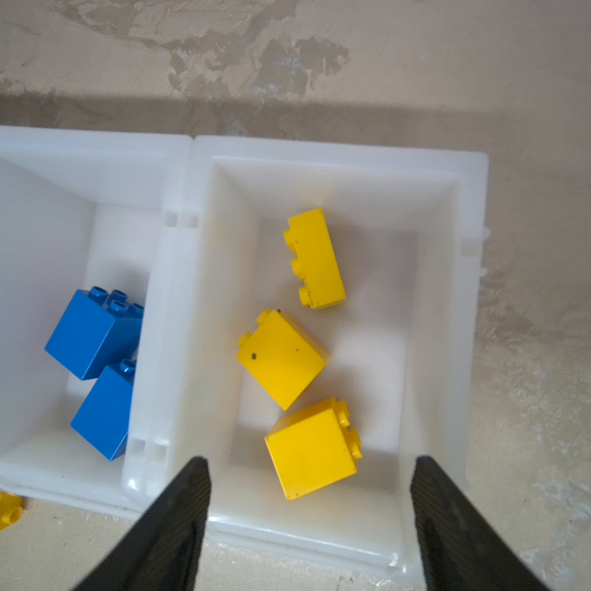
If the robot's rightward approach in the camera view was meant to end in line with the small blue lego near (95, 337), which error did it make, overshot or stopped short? Overshot.
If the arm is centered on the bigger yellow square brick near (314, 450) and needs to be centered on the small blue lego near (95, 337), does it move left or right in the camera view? Left.
